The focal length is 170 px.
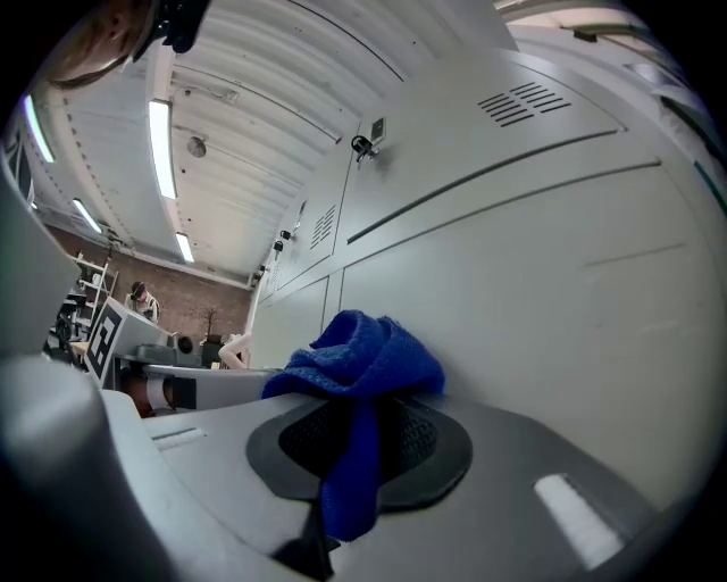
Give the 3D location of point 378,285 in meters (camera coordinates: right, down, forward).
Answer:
(0.012, -0.006, 0.136)

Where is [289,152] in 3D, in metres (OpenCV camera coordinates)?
(-0.711, -1.352, 1.298)

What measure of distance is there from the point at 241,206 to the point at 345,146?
2.431m

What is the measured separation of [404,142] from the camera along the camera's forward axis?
0.160m

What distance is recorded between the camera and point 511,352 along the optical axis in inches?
2.38

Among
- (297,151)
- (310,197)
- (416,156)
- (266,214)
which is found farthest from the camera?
(266,214)

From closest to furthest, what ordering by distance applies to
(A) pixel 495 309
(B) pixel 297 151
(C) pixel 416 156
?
1. (A) pixel 495 309
2. (C) pixel 416 156
3. (B) pixel 297 151

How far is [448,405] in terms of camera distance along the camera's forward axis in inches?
2.65

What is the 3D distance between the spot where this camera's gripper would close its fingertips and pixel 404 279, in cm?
7.4

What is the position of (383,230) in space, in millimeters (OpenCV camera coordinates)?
(18, -57, 149)

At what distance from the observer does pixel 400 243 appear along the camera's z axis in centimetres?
13.0

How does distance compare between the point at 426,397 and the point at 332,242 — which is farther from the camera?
the point at 332,242

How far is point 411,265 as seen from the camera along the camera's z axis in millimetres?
116

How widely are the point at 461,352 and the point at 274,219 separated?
9.182 ft

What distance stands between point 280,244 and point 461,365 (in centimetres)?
42.7

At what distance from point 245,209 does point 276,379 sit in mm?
2787

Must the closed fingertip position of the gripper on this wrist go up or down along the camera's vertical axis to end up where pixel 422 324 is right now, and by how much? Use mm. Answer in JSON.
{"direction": "up", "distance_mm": 34}

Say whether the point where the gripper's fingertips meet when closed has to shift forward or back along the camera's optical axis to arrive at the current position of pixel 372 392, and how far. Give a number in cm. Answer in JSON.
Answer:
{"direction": "back", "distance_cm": 3.4}

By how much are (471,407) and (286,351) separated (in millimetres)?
257

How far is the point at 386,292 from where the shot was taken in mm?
128

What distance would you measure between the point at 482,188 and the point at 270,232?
3074 millimetres

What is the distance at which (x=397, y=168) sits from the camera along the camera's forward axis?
0.517ft

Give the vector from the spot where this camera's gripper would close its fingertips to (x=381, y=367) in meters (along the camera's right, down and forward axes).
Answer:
(0.015, -0.018, -0.030)

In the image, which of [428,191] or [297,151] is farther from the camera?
[297,151]

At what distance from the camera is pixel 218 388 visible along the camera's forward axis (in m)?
0.080

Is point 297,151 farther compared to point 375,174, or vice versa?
point 297,151

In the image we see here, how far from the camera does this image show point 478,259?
8.2 cm
